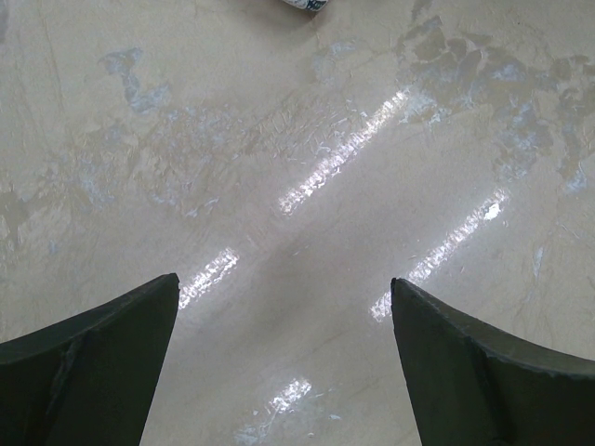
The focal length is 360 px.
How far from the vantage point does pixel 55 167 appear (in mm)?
276

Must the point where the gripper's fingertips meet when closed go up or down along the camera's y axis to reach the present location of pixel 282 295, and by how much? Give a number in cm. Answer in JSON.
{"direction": "down", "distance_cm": 2.8}

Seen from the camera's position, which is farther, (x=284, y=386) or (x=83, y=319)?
(x=284, y=386)

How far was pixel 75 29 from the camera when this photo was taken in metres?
0.283

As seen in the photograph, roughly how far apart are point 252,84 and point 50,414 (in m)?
0.258

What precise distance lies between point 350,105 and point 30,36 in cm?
25.7

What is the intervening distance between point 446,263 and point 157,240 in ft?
0.722

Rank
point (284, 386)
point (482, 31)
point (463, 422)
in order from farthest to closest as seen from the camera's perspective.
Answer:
1. point (482, 31)
2. point (284, 386)
3. point (463, 422)

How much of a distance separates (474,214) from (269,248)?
160mm

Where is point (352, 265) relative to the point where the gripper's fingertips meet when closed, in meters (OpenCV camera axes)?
(0.045, 0.005, 0.126)

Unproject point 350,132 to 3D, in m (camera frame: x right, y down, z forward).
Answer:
(0.037, -0.073, 0.281)

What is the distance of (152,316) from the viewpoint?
0.121m

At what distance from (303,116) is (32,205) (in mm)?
219

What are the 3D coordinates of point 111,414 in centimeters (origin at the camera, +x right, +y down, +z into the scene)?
(-5.1, 5.0, 9.5)

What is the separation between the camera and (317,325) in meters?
0.271

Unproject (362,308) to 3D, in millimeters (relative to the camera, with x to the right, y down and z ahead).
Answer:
(44, 62, 272)

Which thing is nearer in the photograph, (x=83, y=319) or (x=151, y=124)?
(x=83, y=319)

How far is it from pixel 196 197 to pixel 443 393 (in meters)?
0.227

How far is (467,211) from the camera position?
0.912ft

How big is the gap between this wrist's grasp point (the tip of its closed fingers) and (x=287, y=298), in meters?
0.127

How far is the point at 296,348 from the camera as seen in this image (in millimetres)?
269

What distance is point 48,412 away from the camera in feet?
0.234

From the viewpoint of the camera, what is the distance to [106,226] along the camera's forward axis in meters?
0.273

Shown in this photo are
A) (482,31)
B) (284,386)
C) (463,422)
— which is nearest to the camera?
(463,422)

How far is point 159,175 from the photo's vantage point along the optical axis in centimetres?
27.7

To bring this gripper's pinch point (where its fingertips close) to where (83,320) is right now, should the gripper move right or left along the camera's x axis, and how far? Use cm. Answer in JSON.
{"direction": "left", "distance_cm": 5.0}

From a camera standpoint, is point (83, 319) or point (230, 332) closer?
point (83, 319)
